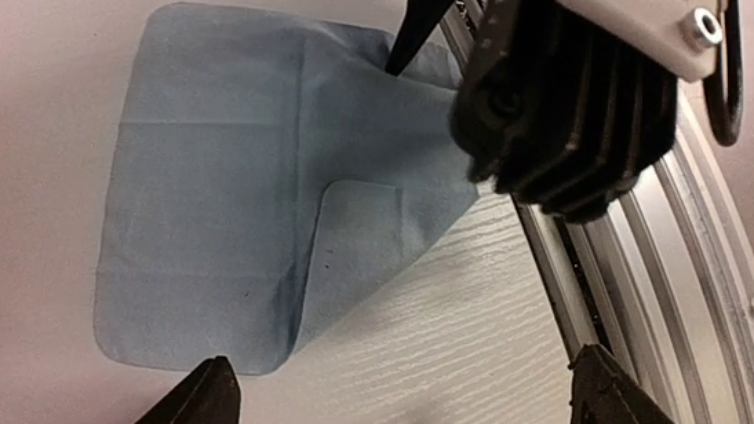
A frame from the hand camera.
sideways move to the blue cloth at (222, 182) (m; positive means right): -0.056
